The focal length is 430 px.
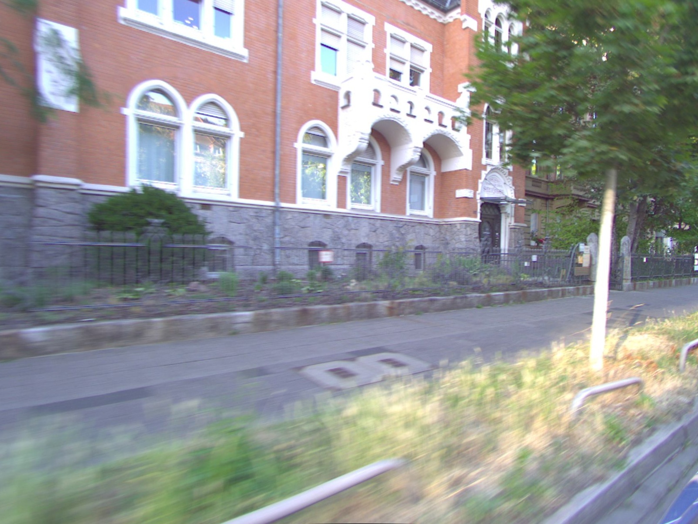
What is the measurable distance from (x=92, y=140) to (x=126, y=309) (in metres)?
6.21

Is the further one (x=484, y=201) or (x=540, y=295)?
(x=484, y=201)

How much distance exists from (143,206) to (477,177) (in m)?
12.8

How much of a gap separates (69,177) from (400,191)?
10.7m

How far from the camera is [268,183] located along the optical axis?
43.3 ft

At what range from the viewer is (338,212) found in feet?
48.5

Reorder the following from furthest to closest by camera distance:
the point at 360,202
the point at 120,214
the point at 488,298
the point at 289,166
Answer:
1. the point at 360,202
2. the point at 289,166
3. the point at 488,298
4. the point at 120,214

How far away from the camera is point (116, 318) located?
5817 mm

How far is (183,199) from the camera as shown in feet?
32.3

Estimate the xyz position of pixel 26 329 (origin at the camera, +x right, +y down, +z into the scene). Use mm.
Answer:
(-3563, 721, 4936)

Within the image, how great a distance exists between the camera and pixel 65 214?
957cm

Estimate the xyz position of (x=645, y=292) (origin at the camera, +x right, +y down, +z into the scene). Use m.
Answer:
(10.03, 1.01, 14.30)

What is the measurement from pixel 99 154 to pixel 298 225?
5.63 meters

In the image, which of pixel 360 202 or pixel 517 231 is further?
pixel 517 231

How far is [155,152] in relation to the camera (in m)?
11.7

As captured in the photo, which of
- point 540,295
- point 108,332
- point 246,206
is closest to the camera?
point 108,332

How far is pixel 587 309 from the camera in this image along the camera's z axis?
10.1 m

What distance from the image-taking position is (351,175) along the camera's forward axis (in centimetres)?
1533

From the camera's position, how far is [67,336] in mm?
5165

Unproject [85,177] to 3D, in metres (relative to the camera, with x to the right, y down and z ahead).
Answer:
(-6.15, -1.91, 10.34)

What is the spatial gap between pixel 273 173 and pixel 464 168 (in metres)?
7.96

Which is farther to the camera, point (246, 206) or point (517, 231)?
point (517, 231)

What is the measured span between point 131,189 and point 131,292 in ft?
10.7
